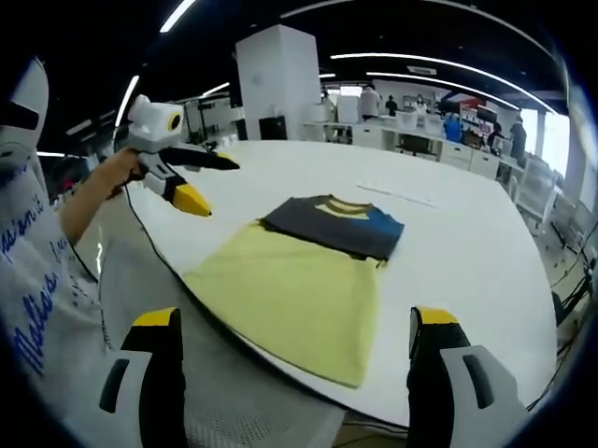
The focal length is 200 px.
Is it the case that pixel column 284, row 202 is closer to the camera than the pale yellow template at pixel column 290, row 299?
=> nope
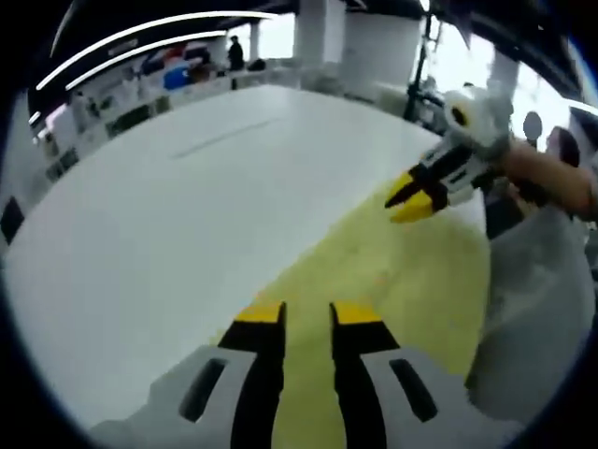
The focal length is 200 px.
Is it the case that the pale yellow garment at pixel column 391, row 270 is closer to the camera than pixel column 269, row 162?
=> yep
